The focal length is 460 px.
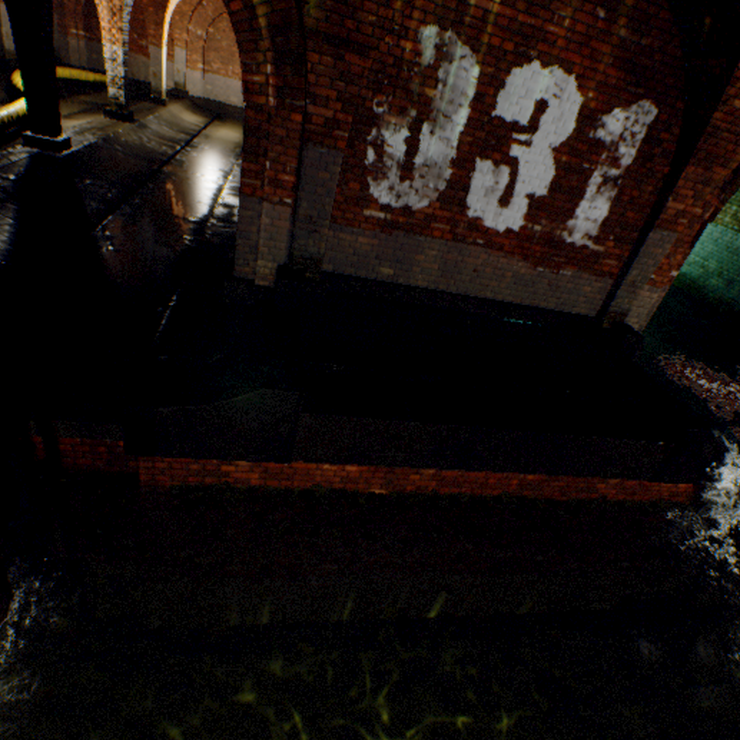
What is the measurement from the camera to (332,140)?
534 centimetres

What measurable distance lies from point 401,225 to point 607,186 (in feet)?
9.63

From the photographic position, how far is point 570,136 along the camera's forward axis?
5.88 metres

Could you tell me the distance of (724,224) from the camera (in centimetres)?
1063

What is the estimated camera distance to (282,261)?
616cm

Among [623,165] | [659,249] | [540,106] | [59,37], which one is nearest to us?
[540,106]

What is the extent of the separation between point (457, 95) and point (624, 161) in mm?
2547

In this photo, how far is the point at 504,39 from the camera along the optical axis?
5.21m

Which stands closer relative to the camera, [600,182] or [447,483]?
[447,483]

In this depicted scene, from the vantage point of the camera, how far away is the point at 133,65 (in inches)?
845

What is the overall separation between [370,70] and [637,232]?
4482 millimetres

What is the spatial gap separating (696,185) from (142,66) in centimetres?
2407

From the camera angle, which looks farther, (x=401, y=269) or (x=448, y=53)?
(x=401, y=269)

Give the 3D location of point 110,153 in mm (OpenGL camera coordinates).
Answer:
(-6117, 5107, -11195)

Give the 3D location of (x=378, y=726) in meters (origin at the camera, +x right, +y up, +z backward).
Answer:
(0.14, -5.39, -6.79)

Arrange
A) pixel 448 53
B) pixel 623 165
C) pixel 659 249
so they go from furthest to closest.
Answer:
pixel 659 249 > pixel 623 165 > pixel 448 53

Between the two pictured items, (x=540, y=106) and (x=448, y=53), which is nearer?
(x=448, y=53)

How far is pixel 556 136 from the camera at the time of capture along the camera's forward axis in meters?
5.86

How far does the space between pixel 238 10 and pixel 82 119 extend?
12.4 metres

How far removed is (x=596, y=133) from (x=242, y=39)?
4388 millimetres

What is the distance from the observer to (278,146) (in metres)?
5.41

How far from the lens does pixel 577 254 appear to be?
6820 mm

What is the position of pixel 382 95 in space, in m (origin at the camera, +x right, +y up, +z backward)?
(0.16, 3.16, -5.35)
